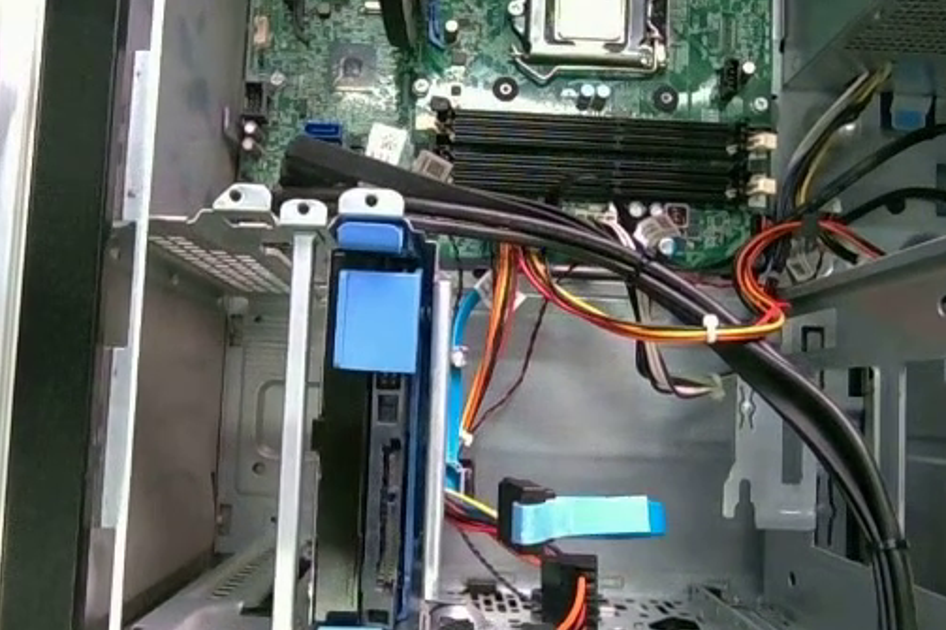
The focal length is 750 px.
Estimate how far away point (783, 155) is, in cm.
35.0
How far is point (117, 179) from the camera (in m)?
0.18
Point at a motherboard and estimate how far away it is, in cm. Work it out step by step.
Pixel: (570, 55)
Edge pixels: (247, 84), (773, 84)
Size in pixels = 773 - 247 = 526 px
True size: about 24.3 cm
Distance = focal length * true size / size in pixels = 750 * 24.3 / 526 = 34.6 cm
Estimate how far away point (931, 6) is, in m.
0.28
